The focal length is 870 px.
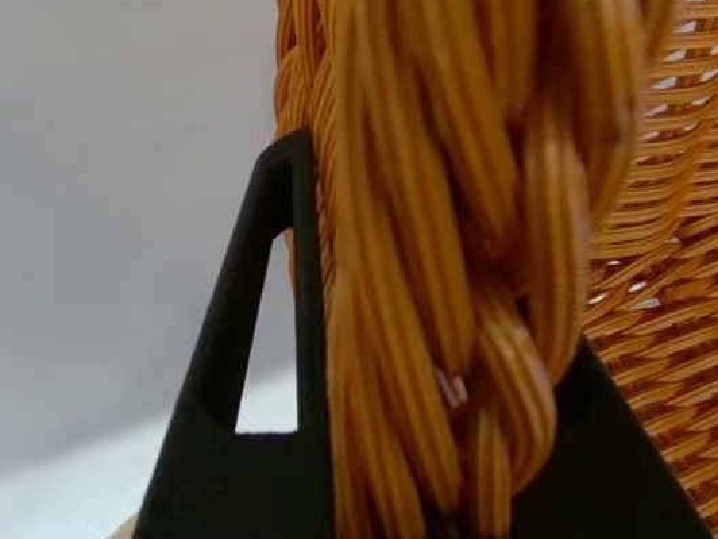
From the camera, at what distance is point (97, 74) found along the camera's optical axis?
0.214 m

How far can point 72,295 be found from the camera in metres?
0.242

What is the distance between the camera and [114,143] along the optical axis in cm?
22.6

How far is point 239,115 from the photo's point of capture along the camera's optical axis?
24.2 centimetres

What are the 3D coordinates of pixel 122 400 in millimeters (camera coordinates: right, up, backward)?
(-74, -40, -269)

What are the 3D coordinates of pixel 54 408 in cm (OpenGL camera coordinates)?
(-9.1, -4.1, -25.8)

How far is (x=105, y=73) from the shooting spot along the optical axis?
0.216m

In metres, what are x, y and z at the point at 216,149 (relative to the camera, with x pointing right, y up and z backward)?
(-0.041, 0.034, -0.244)

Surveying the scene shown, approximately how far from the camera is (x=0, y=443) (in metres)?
0.253

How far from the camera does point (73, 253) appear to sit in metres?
0.236

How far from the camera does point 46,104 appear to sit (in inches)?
8.31

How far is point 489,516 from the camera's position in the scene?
2.73 inches

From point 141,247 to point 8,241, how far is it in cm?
3.7
